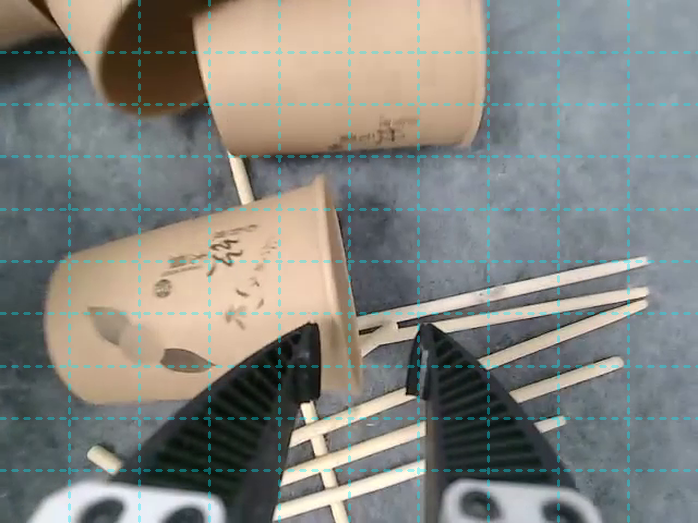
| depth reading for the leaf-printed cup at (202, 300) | 15 centimeters. |
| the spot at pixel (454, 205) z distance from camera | 22 centimeters. |
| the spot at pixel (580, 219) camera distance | 23 centimeters. |
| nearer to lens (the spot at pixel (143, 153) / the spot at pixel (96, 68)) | The spot at pixel (96, 68). |
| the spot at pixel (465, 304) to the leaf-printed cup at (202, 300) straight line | 11 centimeters. |
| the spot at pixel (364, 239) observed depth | 21 centimeters. |
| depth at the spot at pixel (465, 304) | 21 centimeters. |
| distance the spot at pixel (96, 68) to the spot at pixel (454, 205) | 14 centimeters. |
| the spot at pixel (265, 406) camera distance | 10 centimeters. |
